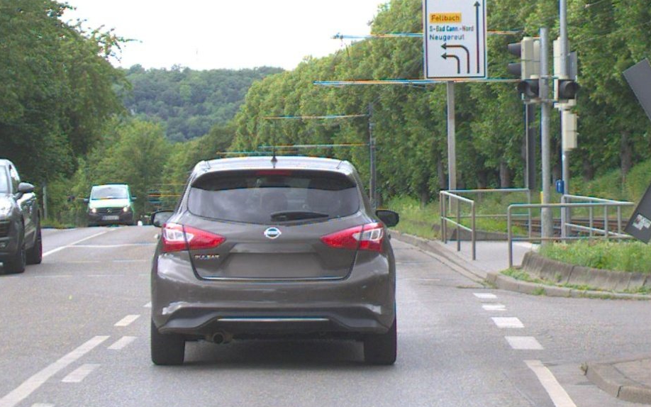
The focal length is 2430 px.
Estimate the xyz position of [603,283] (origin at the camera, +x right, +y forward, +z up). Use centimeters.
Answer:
(326, 2847, -94)

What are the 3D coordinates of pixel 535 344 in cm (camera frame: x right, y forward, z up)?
(170, 1975, -114)

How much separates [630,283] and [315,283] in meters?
12.4

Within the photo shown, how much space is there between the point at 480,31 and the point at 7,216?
55.3ft

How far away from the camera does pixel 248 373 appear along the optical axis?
657 inches

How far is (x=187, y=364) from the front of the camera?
55.5 feet

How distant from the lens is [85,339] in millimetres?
20156

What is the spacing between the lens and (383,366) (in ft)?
56.1

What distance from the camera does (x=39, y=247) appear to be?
112ft

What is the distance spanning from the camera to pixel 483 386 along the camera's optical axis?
629 inches

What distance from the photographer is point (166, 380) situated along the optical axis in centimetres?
1631

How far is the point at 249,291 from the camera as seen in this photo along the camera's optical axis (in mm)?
16436

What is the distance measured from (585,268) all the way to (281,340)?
13.4 m

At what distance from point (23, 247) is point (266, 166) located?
17287 millimetres

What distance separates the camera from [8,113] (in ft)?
245

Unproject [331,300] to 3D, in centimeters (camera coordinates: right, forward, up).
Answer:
(4, 1640, -65)
